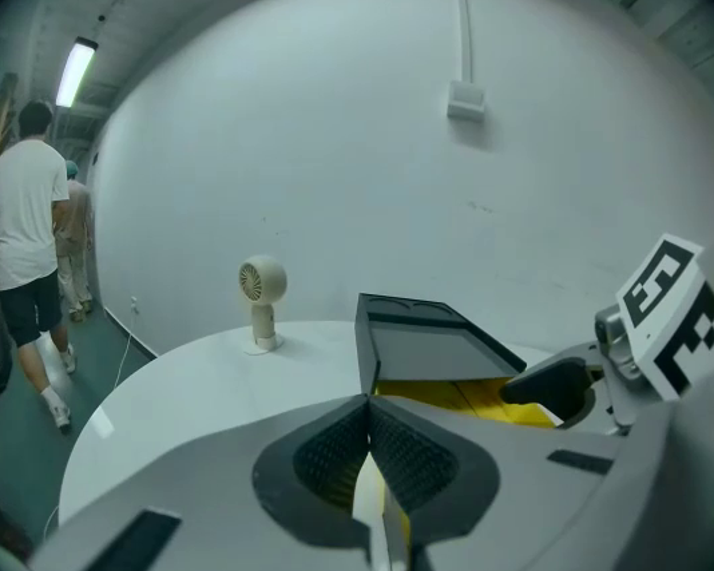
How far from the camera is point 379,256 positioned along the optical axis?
1.656 ft

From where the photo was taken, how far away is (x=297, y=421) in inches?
2.92

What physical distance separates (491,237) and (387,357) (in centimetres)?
40.1

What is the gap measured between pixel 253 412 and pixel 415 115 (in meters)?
0.665

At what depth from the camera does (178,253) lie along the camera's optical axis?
2.417 feet

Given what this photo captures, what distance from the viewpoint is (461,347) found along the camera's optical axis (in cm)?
27.2

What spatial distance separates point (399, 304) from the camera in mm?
398

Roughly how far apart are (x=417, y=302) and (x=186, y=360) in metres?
0.429

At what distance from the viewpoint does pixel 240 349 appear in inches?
11.83

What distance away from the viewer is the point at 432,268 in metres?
0.474

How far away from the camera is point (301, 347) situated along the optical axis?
33.8cm

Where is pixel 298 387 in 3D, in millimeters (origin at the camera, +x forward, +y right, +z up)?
(246, -78, -135)

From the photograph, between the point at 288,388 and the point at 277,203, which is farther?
the point at 277,203

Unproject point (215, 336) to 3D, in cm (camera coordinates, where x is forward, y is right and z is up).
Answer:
(32.1, -25.7, -9.0)

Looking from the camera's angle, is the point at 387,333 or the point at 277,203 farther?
the point at 277,203

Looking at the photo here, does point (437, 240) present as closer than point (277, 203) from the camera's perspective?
Yes

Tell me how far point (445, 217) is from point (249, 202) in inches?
22.78

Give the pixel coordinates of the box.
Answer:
(388, 528)
